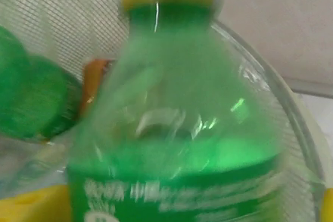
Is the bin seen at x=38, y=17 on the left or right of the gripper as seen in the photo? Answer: left
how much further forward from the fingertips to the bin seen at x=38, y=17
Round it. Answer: 0.13 m
